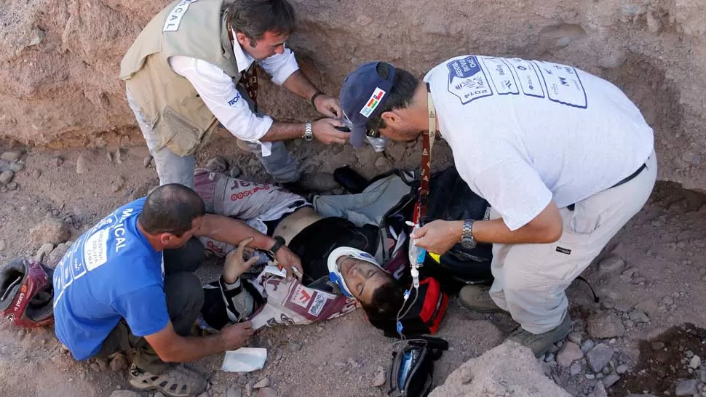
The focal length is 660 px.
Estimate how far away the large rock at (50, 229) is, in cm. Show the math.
Endpoints: (30, 230), (70, 232)
Physical size ≈ 26.3 cm
Size in the image = √((70 - 30)² + (232 - 230)²) = 40 px
Distance = focal length · physical size / size in the image = 660 · 26.3 / 40 = 433.9 cm
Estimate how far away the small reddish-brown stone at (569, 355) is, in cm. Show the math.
Endpoints: (556, 361), (579, 346)
Physical size ≈ 13.4 cm
Size in the image = √((579 - 556)² + (361 - 346)²) = 27 px
Distance = focal length · physical size / size in the image = 660 · 13.4 / 27 = 327.6 cm
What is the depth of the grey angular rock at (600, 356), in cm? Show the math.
Endpoints: (591, 368), (612, 347)
Physical size ≈ 14.9 cm
Size in the image = √((612 - 591)² + (368 - 347)²) = 30 px
Distance = focal length · physical size / size in the image = 660 · 14.9 / 30 = 327.8 cm
